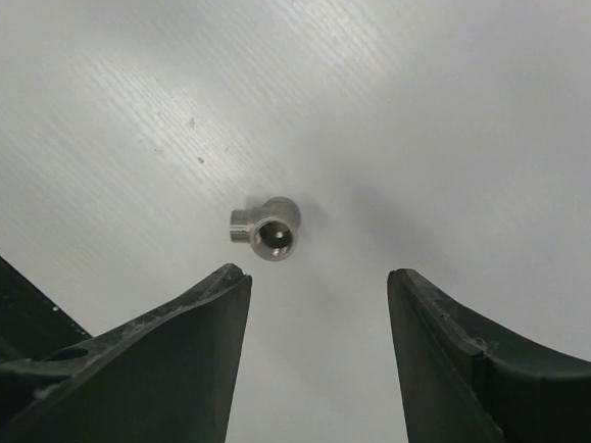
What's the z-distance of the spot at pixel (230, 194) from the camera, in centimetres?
approx. 27.9 centimetres

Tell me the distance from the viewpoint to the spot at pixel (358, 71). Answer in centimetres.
approx. 25.5 centimetres

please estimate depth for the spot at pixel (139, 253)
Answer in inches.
approx. 11.5 inches

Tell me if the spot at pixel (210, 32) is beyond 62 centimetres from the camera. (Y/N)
N

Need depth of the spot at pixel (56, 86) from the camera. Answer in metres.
approx. 0.267 metres

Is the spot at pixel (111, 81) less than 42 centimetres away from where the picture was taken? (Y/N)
Y

